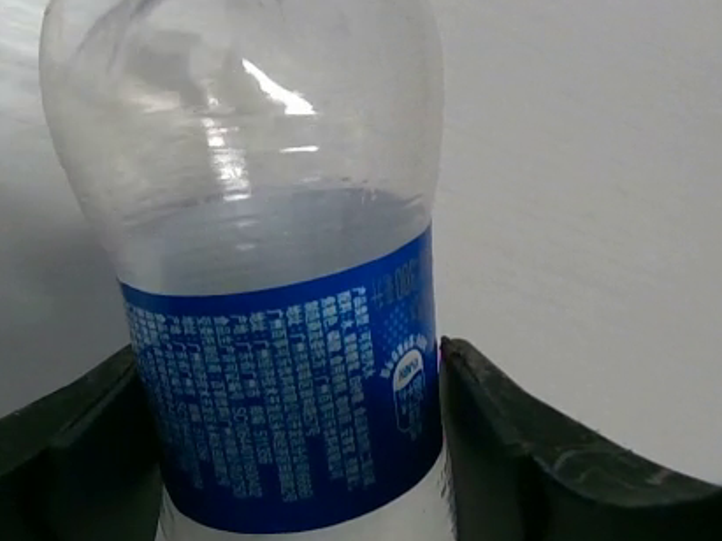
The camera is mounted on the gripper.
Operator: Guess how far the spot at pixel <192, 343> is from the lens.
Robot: 10.2 cm
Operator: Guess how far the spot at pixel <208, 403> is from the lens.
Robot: 10.3 cm
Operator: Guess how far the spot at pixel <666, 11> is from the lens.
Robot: 24.6 cm
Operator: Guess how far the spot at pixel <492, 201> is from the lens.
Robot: 22.4 cm
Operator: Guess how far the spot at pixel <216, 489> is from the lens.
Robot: 10.6 cm
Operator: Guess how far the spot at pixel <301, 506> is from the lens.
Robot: 10.6 cm
